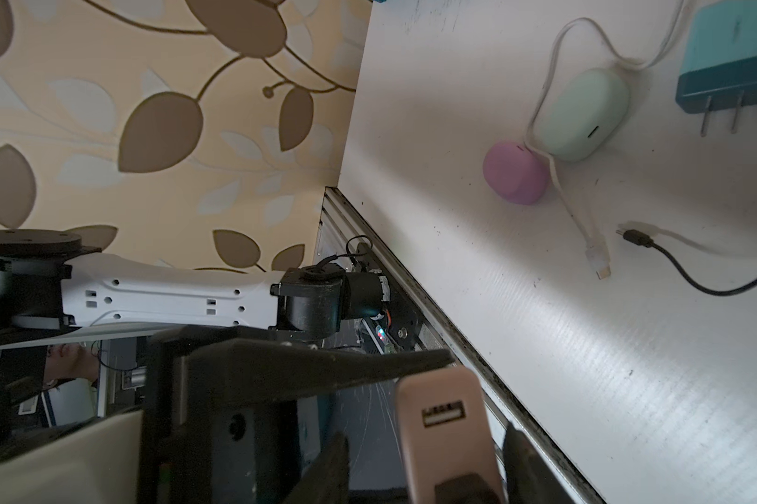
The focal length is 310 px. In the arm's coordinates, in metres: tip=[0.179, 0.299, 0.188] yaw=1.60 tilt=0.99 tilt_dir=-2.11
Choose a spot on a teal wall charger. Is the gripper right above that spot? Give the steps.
Teal wall charger: pixel (742, 39)
Spot straight below the gripper: (641, 358)
Gap right in the picture ≈ 0.051 m
Gap up in the picture ≈ 0.158 m
Picture right, in the arm's axes = (cos(yaw), sin(yaw)) = (cos(1.60), sin(1.60)) = (-0.029, 1.000)
Picture up, in the arm's axes = (-sin(yaw), cos(yaw)) = (-1.000, -0.029)
Move = gap right × picture right + gap up × picture up = 0.051 × (-0.029, 1.000) + 0.158 × (-1.000, -0.029) = (-0.159, 0.046) m
Target = tip + move = (0.179, 0.299) + (-0.159, 0.046) = (0.020, 0.345) m
Length of the move = √((-0.159)² + 0.046²) = 0.166 m
Lined up (within 0.02 m)? 0.166 ≥ 0.02, so no
